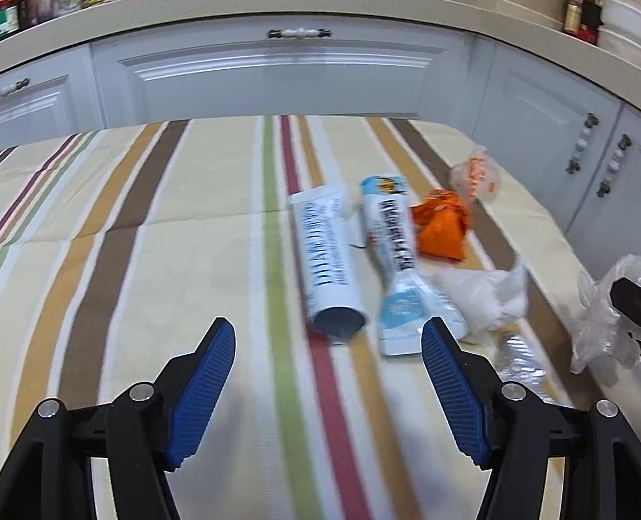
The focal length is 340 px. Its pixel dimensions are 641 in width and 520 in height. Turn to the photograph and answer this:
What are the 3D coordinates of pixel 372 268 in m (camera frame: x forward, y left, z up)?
(0.223, -0.034, -0.005)

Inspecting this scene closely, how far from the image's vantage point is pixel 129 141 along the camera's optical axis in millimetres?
351

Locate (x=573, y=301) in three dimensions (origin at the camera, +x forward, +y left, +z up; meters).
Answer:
(0.204, -0.187, -0.034)

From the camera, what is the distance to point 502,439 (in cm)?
6.4

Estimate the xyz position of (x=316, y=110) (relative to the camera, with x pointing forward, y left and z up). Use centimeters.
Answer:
(65.7, 1.0, 30.4)

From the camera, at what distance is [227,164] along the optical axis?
312 millimetres

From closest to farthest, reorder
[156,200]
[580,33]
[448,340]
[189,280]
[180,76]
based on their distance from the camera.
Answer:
[448,340] → [189,280] → [156,200] → [180,76] → [580,33]

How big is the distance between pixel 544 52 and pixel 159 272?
0.672m

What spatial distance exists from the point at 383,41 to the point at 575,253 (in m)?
0.560

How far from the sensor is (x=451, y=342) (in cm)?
9.9

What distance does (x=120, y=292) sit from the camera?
0.638ft

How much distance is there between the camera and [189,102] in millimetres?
566

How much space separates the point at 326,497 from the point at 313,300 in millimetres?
94

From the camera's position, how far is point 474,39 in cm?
60.9

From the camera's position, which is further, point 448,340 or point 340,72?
point 340,72

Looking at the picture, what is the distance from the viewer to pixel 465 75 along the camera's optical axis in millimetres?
677

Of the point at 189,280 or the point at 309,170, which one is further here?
the point at 309,170

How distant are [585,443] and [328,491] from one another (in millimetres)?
106

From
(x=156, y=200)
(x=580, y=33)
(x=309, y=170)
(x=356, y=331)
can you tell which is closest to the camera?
(x=356, y=331)

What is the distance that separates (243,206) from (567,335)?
0.258m

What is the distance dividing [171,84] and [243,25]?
0.557ft

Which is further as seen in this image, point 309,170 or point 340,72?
point 340,72

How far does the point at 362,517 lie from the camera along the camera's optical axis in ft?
0.382
